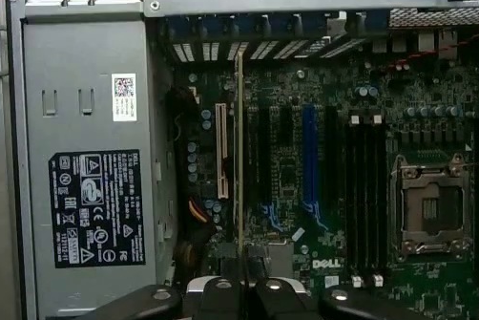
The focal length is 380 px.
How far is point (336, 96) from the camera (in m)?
0.353
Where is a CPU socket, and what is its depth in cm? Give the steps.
Position in the image: (429, 195)
Edge pixels: (428, 165), (431, 252)
Size in the image = sqrt((431 - 428)**2 + (252 - 165)**2) = 87 px
True size ~ 8.3 cm
Distance = focal length * true size / size in the image = 380 * 8.3 / 87 = 36.3 cm
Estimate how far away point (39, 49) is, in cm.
20.2
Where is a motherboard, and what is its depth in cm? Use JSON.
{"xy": [383, 167], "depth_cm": 35.3}
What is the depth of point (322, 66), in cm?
35.2
